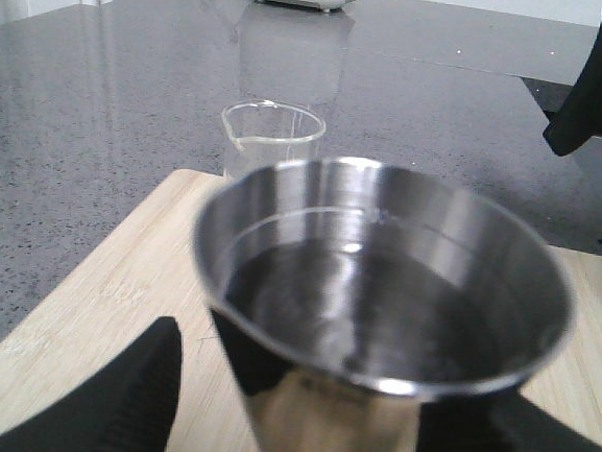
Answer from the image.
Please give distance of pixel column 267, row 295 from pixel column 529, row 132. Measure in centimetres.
47.1 centimetres

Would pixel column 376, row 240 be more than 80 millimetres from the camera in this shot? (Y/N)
Y

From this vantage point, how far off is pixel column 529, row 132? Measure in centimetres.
50.4 centimetres

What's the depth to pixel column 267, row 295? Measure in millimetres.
107 millimetres

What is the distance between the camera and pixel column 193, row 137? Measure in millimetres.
401 millimetres

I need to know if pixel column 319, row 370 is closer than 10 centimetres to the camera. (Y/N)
Y

